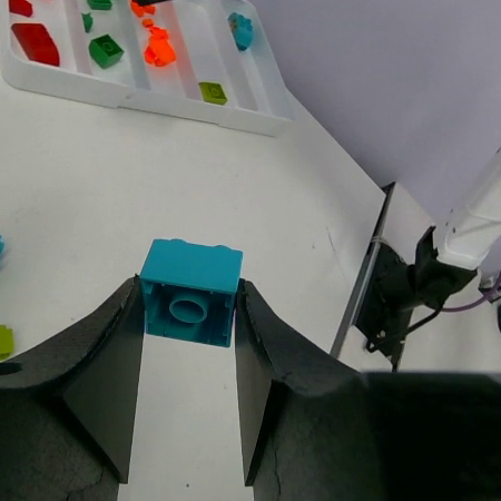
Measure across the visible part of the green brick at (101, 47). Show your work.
True span ≈ 3.9 cm
Endpoints: (94, 39), (115, 63)
Apparent span = √((115 - 94)² + (63 - 39)²) = 32 px
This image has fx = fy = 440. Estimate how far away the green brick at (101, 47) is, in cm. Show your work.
Distance = focal length × true span / apparent span = 440 × 3.9 / 32 = 53.6 cm
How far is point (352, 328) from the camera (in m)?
0.615
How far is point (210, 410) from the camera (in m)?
0.448
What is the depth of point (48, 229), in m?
0.434
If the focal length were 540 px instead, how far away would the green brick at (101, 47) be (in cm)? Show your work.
Distance = focal length × true span / apparent span = 540 × 3.9 / 32 = 65.8 cm
